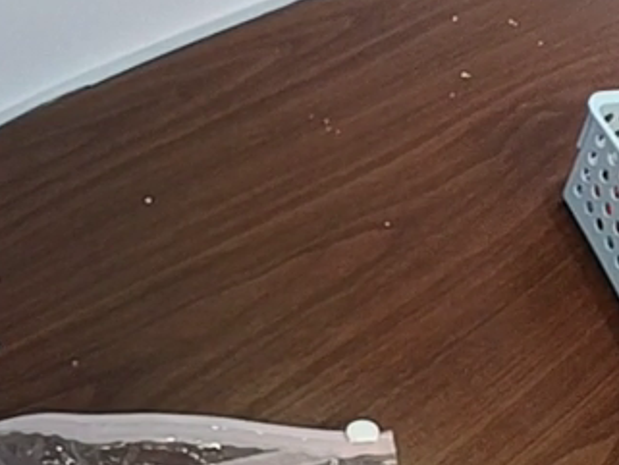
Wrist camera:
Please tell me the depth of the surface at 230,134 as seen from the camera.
0.457 meters.
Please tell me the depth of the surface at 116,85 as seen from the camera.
0.483 meters.
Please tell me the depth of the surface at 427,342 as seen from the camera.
0.364 meters.
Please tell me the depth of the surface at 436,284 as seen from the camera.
0.390 meters.
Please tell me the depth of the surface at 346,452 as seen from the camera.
0.297 meters.
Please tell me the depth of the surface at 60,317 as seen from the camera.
0.353 meters.
